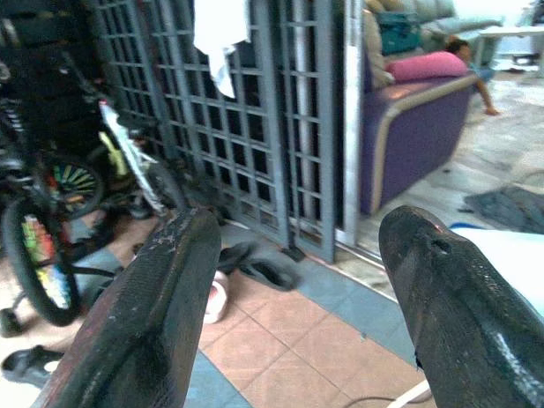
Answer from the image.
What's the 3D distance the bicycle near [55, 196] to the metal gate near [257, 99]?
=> 0.78 m
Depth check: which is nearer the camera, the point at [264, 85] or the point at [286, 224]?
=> The point at [264, 85]
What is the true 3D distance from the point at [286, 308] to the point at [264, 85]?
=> 0.71 m
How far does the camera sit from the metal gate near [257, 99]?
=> 1.20 m
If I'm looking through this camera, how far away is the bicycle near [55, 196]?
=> 1.26 m
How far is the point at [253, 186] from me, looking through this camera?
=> 1.38 m
